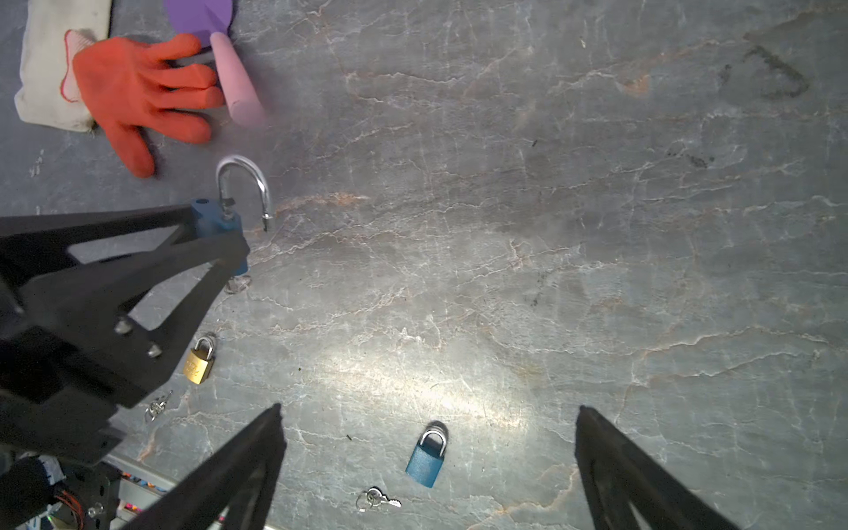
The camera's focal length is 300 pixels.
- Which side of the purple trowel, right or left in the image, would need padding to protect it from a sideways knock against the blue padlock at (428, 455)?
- right
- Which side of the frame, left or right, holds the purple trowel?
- left
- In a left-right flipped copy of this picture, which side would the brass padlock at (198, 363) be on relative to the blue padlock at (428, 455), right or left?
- right
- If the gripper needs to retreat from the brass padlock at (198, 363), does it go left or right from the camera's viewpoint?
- right
